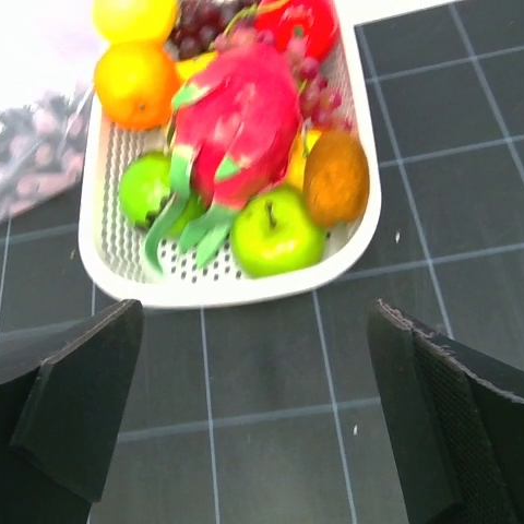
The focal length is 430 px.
[request] If you pan a magnifier downward starting at the photo's top edge, which of the green apple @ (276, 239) or the dragon fruit @ (238, 109) does it pass over first?
[reply] the dragon fruit
[request] If the left and right halves of the photo were swapped, would the part of the white basket @ (109, 242) end up in the left half?
[reply] no
